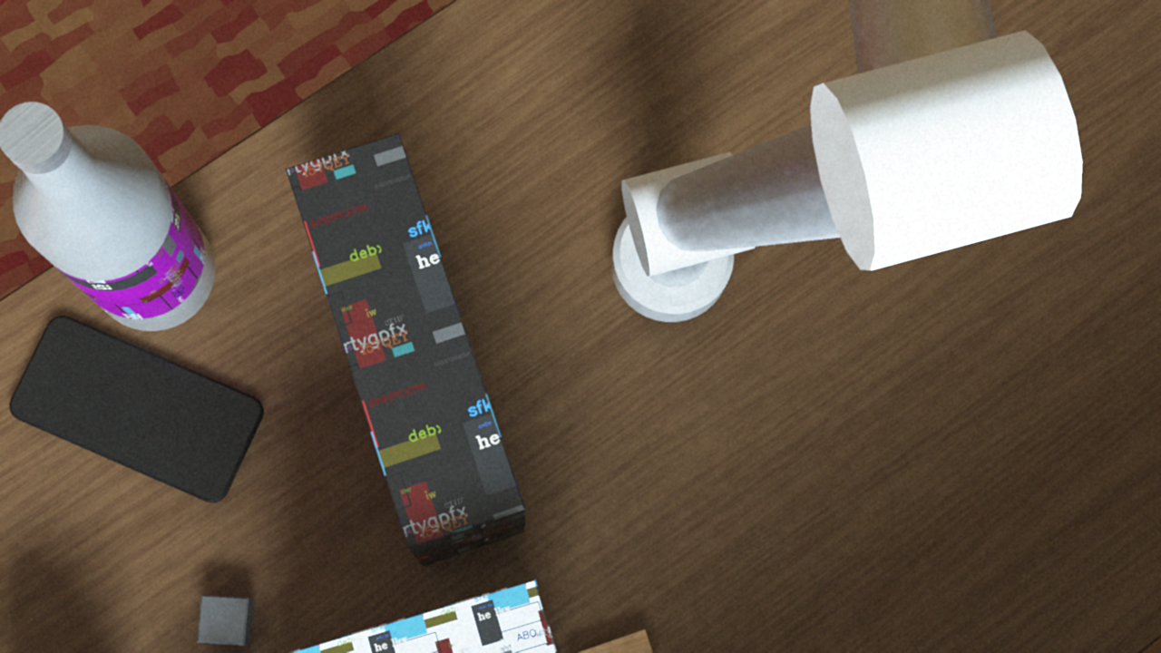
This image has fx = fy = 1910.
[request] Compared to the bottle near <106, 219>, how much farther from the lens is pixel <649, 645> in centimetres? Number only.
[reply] 16.2
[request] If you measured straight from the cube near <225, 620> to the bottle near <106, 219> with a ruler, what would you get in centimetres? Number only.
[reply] 27.2
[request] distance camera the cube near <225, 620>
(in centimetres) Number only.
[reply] 111.4
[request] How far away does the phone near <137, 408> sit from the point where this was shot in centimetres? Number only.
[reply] 115.5
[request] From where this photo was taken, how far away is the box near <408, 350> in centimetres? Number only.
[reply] 101.2
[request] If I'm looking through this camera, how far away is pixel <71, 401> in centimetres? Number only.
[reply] 115.4
